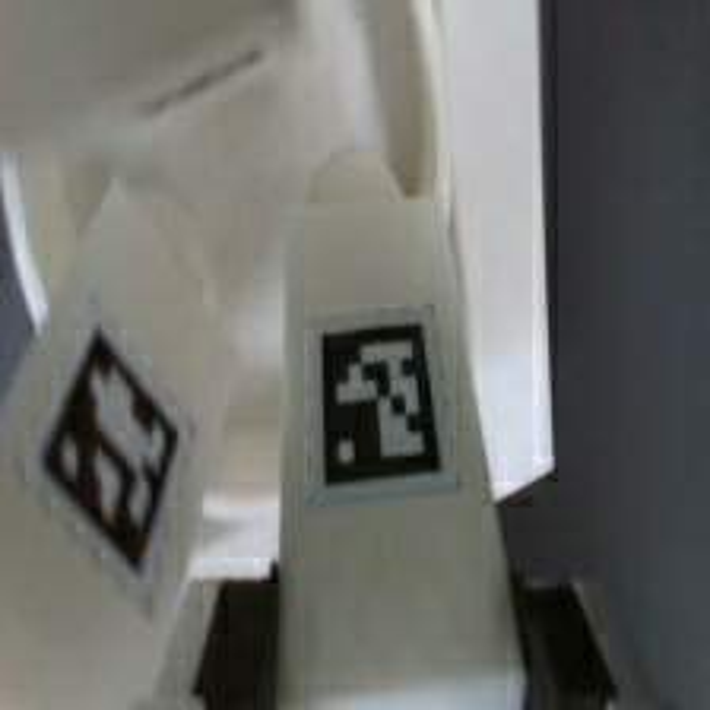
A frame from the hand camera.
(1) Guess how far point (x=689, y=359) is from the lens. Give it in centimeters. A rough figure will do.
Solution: The camera is 18 cm from point (x=689, y=359).
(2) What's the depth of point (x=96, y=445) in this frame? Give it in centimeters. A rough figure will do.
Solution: It's roughly 9 cm from the lens.
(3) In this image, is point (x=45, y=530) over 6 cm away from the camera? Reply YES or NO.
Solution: YES
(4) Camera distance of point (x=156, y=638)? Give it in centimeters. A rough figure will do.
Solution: Roughly 9 cm from the viewpoint.
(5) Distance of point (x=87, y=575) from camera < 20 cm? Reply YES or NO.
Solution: YES
